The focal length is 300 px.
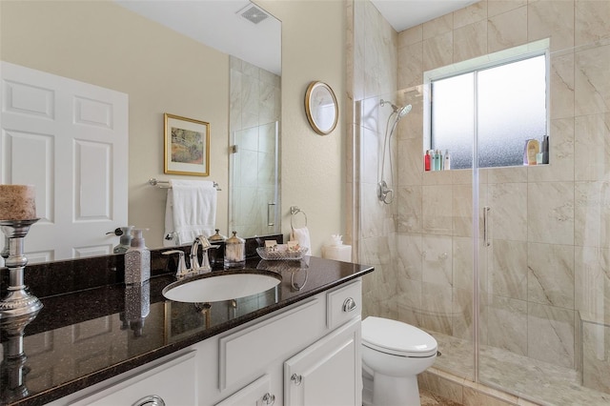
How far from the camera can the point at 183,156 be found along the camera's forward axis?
122 centimetres

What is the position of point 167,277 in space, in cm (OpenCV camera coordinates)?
(-51, 28, 112)

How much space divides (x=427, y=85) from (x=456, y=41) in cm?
38

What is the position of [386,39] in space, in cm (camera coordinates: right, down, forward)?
(71, -142, 262)

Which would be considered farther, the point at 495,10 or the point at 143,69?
the point at 495,10

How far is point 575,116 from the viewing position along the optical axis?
6.60 ft

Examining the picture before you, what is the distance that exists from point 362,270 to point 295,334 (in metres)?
0.42

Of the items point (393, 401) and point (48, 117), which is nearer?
point (48, 117)

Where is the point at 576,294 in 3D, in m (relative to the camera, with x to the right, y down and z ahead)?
(1.79, 0.60, 2.00)

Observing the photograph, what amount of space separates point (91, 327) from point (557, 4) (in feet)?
10.1

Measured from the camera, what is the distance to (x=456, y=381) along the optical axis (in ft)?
6.27

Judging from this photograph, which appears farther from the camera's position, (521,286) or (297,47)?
(521,286)

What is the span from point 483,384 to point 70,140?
243cm

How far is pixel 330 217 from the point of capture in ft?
6.73

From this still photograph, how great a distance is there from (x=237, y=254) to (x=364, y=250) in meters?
1.19

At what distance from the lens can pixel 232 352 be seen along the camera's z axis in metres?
0.76

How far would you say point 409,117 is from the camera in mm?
2600

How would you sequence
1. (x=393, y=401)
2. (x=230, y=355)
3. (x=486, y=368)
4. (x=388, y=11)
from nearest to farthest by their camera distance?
1. (x=230, y=355)
2. (x=393, y=401)
3. (x=486, y=368)
4. (x=388, y=11)

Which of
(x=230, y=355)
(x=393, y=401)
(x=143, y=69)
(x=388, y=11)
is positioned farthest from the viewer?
(x=388, y=11)

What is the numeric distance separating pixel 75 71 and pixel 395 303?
2538 millimetres

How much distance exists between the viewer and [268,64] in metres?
1.61

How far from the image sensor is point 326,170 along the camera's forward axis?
2023mm

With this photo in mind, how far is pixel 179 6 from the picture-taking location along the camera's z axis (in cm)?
123
